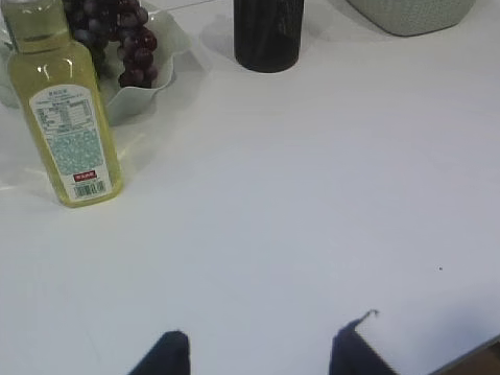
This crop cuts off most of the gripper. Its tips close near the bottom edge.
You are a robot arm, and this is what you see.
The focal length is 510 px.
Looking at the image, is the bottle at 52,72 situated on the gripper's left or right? Left
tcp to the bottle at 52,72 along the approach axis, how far 28.4 centimeters
